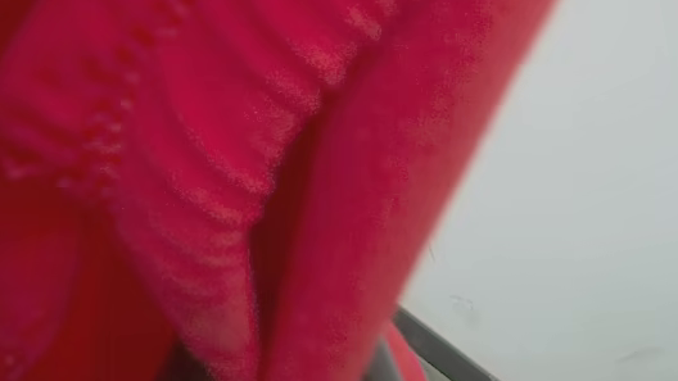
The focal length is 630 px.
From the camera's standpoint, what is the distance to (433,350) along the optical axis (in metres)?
0.885

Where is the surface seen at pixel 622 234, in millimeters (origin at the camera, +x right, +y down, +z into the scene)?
(299, 48, 718)

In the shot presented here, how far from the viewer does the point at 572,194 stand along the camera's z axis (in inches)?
29.16

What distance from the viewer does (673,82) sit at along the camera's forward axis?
0.663 m

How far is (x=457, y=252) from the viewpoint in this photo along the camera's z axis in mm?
835

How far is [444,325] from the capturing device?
2.861 ft

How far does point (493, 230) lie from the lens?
80.3 cm

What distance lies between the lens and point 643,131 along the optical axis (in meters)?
0.687

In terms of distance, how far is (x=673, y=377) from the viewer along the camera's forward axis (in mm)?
716

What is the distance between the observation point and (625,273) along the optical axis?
722mm
